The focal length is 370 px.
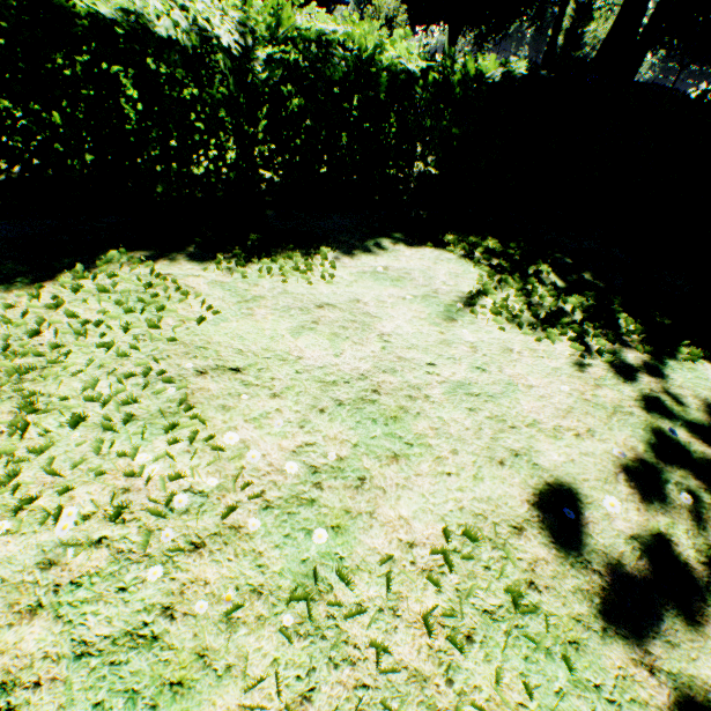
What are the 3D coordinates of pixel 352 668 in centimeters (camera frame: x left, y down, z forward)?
(2, 134, 156)

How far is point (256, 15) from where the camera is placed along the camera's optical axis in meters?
4.63

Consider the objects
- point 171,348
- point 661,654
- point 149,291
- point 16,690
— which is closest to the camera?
point 16,690

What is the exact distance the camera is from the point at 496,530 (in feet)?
6.99

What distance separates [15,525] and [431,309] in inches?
140

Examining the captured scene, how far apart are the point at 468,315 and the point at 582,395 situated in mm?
1339

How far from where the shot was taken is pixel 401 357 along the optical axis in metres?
3.20

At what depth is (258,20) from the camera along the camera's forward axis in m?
4.70

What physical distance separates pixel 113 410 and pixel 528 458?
279 centimetres

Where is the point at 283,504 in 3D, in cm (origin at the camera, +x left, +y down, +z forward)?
(40, 84, 205)

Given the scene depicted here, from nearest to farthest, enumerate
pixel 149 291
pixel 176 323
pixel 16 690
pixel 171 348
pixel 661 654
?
pixel 16 690 < pixel 661 654 < pixel 171 348 < pixel 176 323 < pixel 149 291

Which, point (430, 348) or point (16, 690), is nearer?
point (16, 690)

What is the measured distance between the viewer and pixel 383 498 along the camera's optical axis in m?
2.19

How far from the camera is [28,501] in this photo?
1903 mm

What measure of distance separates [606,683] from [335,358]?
2.40 metres

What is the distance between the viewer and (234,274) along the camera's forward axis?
393 cm

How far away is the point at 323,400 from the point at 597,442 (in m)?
2.04

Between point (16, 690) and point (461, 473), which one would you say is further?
point (461, 473)

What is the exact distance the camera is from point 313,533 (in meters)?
1.97

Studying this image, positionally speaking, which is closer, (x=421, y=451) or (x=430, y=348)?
(x=421, y=451)

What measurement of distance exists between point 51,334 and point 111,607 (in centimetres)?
226

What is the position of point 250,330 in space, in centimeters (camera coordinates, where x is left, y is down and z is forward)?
(91, -22, 320)

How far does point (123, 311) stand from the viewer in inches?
124
